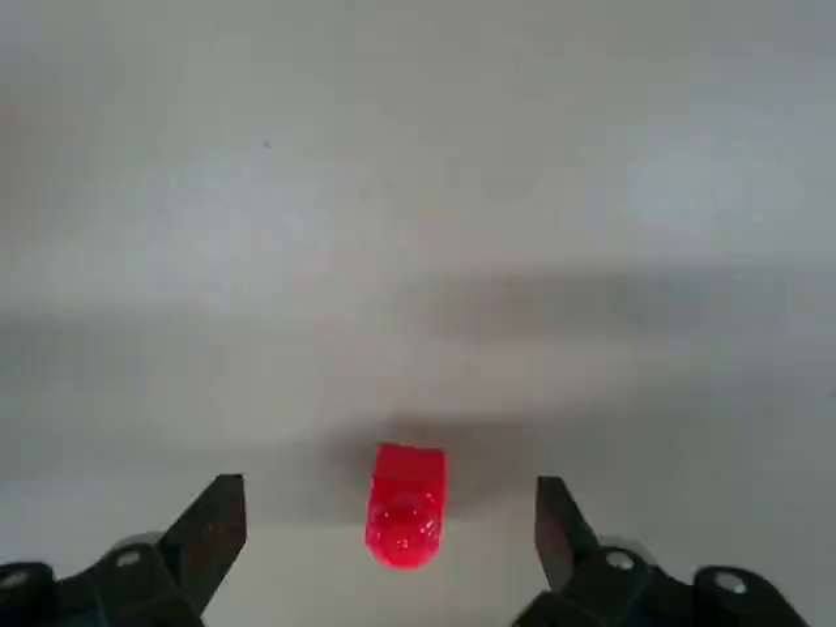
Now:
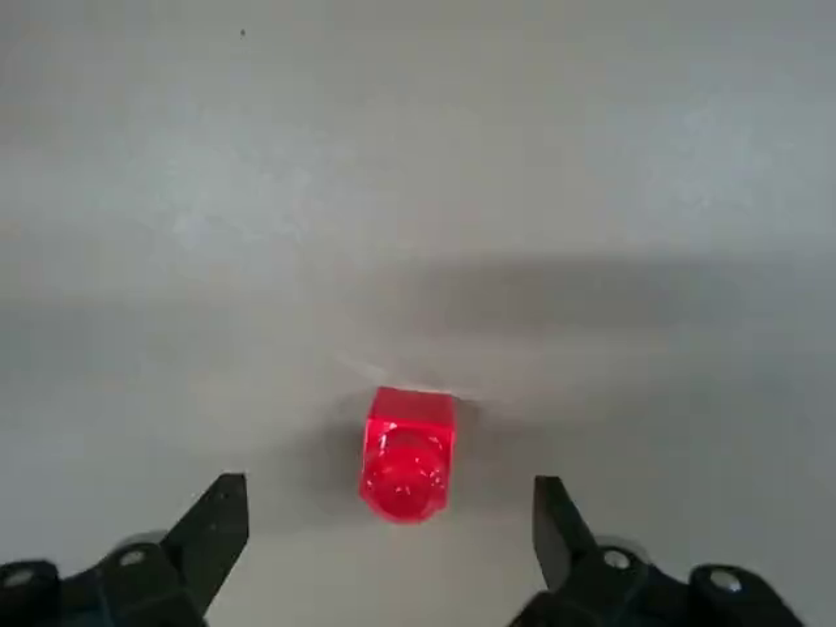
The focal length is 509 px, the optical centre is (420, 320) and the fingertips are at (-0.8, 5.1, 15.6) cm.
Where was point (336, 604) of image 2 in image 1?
out of view
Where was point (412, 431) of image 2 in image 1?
[409, 488]
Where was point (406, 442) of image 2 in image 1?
[405, 498]
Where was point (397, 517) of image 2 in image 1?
[397, 565]
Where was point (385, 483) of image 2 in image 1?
[387, 536]
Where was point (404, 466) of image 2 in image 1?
[403, 521]
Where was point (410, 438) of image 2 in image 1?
[408, 494]
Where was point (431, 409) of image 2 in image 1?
[427, 464]
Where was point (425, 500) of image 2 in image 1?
[421, 550]
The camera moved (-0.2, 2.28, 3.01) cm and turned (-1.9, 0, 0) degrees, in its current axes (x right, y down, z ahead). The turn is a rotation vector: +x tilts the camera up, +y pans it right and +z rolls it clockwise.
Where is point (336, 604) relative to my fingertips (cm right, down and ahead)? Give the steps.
Same point in image 1: out of view, so can't triangulate
Depth by eye ≈ 21.8 cm
Right of the camera = (x - centre x) × depth / focal length = (336 - 420) × 21.8 / 509 = -3.6 cm
Down from the camera = (y - centre y) × depth / focal length = (604 - 320) × 21.8 / 509 = 12.2 cm
From the fingertips = (right, down, depth) - fingertips = (-3.6, 12.2, 21.8) - (-0.8, 5.1, 15.6) = (-2.8, 7.1, 6.2) cm
Would the fingertips close on that exact spot? no
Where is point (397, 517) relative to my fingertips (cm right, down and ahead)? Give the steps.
Same point in image 1: (397, 565)
Lens distortion: small
Corrected for the turn = (397, 565) rotated by (1.9, 0, 0) degrees = (397, 545)
Disparity in y = 545 - 517 = 28 px
Pixels from centre = 545 - 320 = 225 px
Depth = (focal length × move down - pixels from centre × move ahead) / disparity = (509 × 2.28 - 225 × 3.01) / 28 = (1160.52 - 677.25) / 28 = 483.27 / 28 = 17.3 cm
Right of the camera = (x - centre x) × depth / focal length = (397 - 420) × 17.3 / 509 = -0.8 cm
Down from the camera = (y - centre y) × depth / focal length = (517 - 320) × 17.3 / 509 = 6.7 cm
From the fingertips = (right, down, depth) - fingertips = (-0.8, 6.7, 17.3) - (-0.8, 5.1, 15.6) = (0.0, 1.6, 1.7) cm
Would the fingertips close on that exact spot? no
